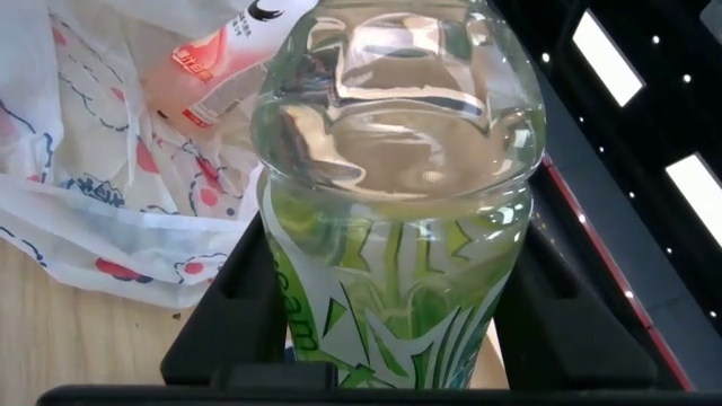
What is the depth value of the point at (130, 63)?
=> About 0.304 metres.
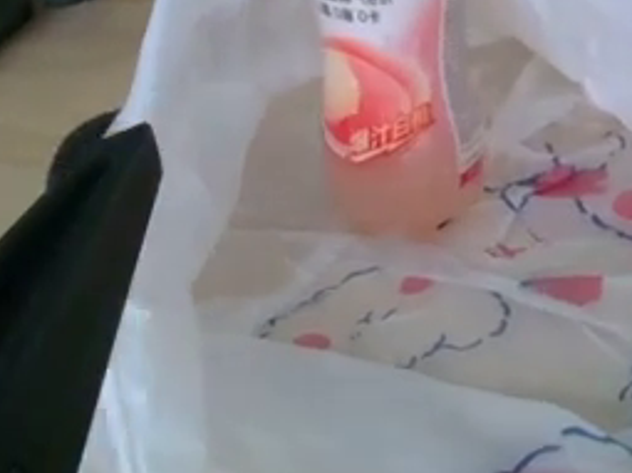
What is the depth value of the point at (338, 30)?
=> About 0.288 metres.
